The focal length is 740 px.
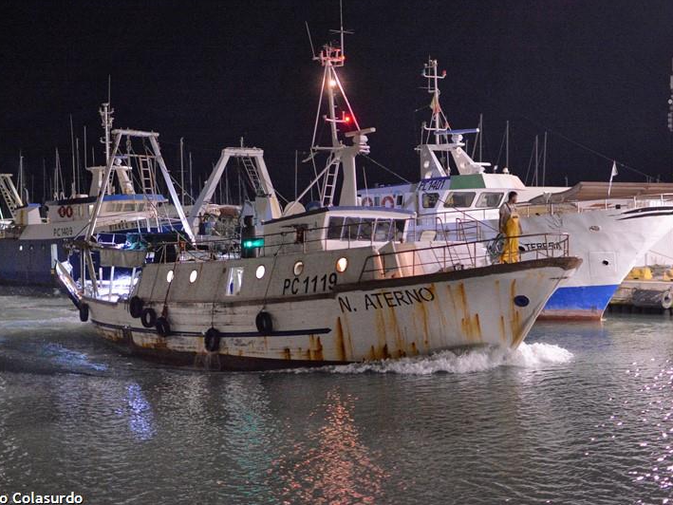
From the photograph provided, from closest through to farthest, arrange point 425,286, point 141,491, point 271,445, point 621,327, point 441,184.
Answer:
point 141,491 → point 271,445 → point 425,286 → point 621,327 → point 441,184

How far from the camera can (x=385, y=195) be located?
3617cm

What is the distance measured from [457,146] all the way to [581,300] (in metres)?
10.2

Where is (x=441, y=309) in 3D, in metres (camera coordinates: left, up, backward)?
(-2.49, -1.36, -17.64)

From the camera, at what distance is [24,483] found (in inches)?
437

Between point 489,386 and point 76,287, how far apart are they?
20.3m

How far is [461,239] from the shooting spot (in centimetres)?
2828

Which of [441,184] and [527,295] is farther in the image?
[441,184]

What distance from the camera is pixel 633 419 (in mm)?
14345

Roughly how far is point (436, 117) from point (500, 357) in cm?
2070

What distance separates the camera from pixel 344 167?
2495cm

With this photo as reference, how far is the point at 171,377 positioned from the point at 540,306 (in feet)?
31.7

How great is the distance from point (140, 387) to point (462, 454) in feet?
30.1

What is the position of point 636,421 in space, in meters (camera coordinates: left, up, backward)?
(-5.65, -3.19, -14.13)

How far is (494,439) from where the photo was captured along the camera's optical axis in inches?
511

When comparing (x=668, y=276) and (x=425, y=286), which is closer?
(x=425, y=286)

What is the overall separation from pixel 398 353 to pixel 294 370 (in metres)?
2.74

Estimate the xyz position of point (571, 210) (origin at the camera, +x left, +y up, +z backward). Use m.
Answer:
(-10.20, 1.83, -32.37)

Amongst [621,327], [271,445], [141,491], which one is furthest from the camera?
[621,327]

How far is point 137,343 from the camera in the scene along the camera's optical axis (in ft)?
77.8

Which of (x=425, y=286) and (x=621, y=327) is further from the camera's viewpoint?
(x=621, y=327)

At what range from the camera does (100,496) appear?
34.6 feet

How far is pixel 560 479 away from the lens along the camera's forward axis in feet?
36.1
